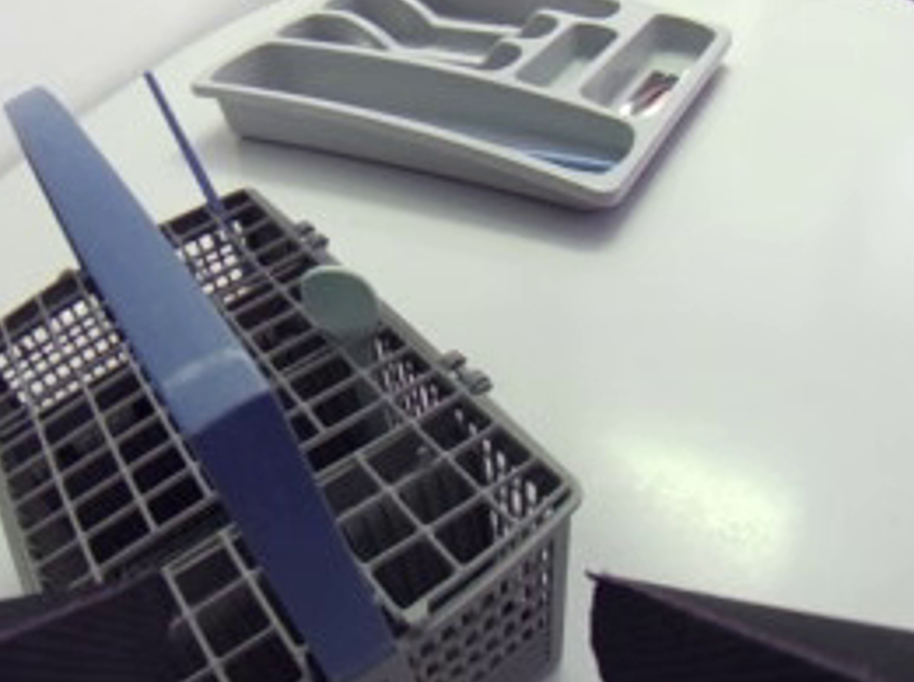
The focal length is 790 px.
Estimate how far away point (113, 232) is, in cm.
15.4
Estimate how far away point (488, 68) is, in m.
0.586
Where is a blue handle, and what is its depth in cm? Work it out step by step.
Location: (225, 414)
Edges: (165, 400), (243, 354)
Apparent size = sqrt((243 - 165)^2 + (400 - 354)^2) = 91 px
Actual size ≈ 1.5 cm
Distance = focal length * actual size / apparent size = 790 * 1.5 / 91 = 13.0 cm
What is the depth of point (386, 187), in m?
0.538
